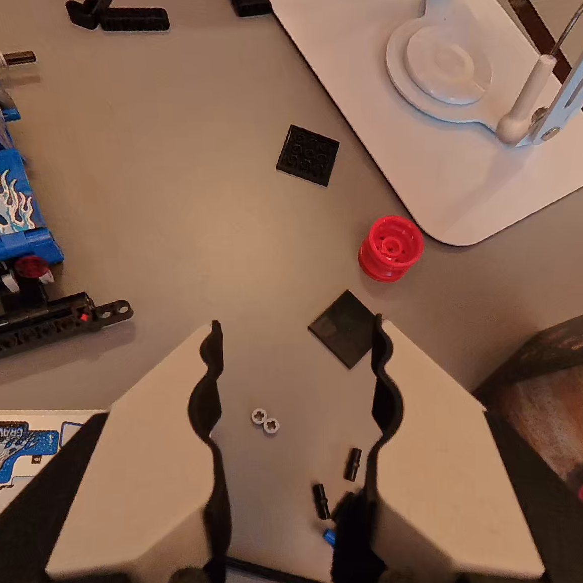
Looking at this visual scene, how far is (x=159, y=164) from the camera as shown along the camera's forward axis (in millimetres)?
243

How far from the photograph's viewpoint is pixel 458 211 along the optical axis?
26.0cm

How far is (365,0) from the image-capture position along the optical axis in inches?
12.56

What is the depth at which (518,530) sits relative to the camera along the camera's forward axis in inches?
2.36

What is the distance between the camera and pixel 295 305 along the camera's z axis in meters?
0.22

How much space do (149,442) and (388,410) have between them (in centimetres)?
5.8

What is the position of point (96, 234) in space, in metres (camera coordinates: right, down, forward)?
(-0.100, -0.027, 0.219)

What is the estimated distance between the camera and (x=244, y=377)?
0.20 metres

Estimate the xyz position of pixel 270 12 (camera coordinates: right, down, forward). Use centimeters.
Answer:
(-1.3, -17.8, 30.4)

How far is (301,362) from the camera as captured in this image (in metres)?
0.21

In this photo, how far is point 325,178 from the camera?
25.7cm

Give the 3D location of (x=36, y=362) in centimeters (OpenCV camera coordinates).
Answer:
(-11.9, 3.5, 18.8)

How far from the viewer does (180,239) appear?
0.23 metres
